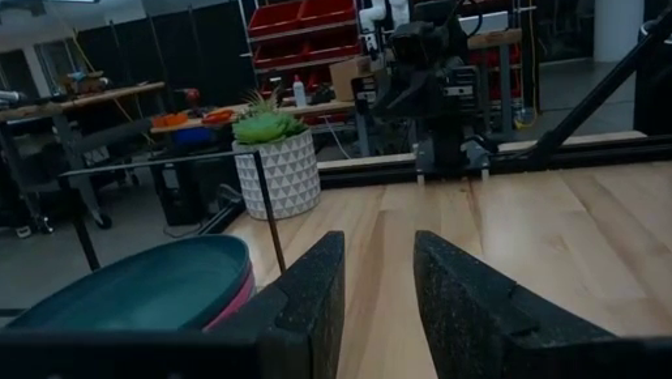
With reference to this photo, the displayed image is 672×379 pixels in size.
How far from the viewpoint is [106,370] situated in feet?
0.117

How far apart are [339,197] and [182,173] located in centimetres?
256.6

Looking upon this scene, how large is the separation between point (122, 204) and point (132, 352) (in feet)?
14.249

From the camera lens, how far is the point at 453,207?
626 millimetres

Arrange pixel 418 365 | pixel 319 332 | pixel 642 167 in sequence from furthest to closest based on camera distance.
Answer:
pixel 642 167 > pixel 418 365 > pixel 319 332

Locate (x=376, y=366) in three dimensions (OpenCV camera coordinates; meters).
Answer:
(0.034, 0.148, 0.354)

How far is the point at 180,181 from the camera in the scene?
10.075 ft

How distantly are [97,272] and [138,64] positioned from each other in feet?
16.172

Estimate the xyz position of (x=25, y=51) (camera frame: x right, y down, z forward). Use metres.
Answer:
(-3.478, -1.546, 4.755)

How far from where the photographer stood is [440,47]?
1.827ft

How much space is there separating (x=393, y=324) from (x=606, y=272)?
0.733 ft

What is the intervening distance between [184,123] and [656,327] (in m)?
3.206

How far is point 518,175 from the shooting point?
2.306 ft

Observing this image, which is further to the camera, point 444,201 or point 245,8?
point 245,8

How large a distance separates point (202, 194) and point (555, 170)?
2.732 m

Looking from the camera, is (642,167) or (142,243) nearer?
(642,167)

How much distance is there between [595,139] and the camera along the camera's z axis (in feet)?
2.481

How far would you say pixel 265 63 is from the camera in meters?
3.646

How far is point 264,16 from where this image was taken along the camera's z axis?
3858 mm

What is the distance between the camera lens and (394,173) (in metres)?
0.771

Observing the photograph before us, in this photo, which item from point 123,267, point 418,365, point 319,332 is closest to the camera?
point 319,332

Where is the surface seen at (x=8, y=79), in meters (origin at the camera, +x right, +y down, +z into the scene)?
(-3.609, -1.219, 4.690)
